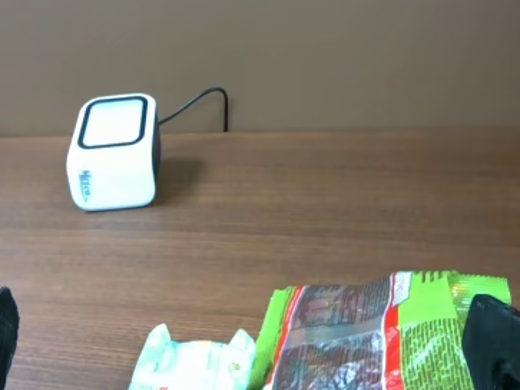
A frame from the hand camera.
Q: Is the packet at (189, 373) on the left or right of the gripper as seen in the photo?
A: Left for the packet at (189, 373).
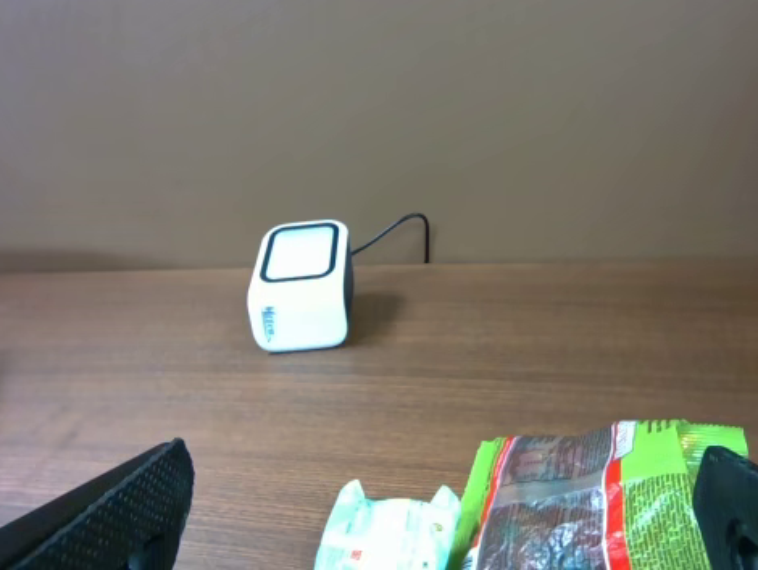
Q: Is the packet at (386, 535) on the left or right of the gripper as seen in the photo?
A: Left for the packet at (386, 535).
